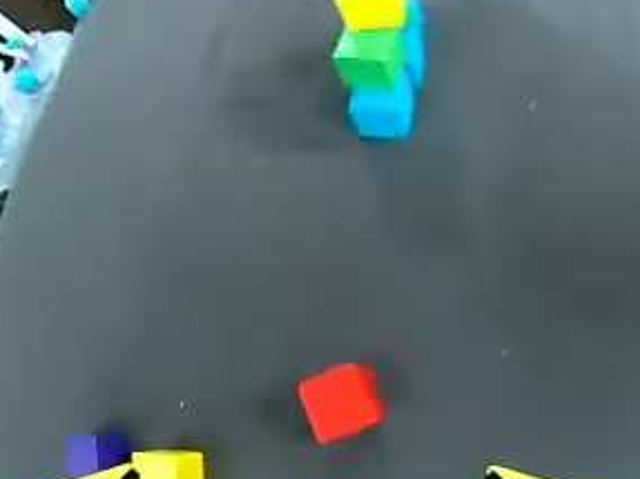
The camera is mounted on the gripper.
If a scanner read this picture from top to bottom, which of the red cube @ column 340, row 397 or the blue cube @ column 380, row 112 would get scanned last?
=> the red cube
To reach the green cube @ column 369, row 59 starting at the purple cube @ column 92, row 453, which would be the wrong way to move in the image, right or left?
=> left
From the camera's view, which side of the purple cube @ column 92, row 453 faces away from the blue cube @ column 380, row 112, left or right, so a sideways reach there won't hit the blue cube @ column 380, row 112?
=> left
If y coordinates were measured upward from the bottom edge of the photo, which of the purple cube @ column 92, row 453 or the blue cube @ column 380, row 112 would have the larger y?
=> the blue cube
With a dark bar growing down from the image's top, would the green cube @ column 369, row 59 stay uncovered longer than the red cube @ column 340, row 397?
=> no
